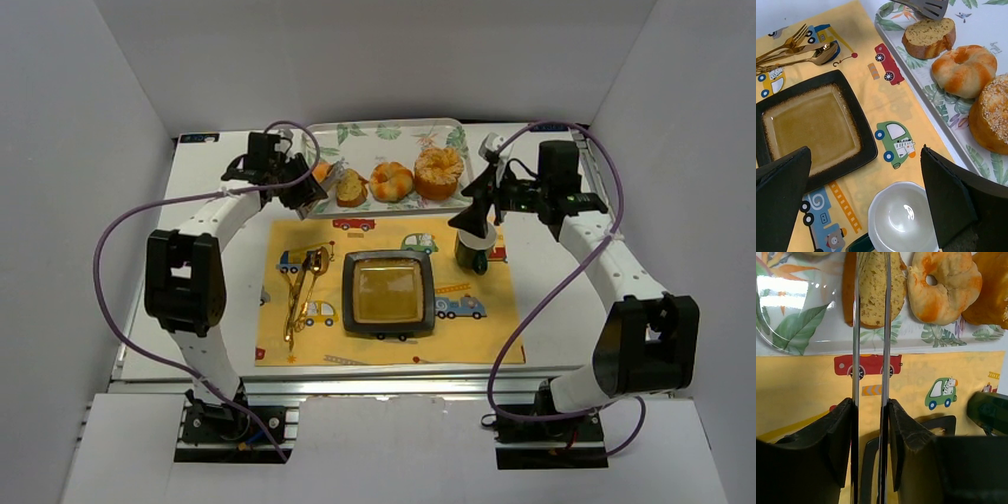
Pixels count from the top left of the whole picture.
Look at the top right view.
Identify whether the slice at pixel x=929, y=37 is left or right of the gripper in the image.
Right.

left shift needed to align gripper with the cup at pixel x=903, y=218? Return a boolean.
False

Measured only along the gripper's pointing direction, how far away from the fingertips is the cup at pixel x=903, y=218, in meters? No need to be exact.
Approximately 0.01 m.

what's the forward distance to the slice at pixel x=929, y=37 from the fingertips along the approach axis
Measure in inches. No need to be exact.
Approximately 12 in.

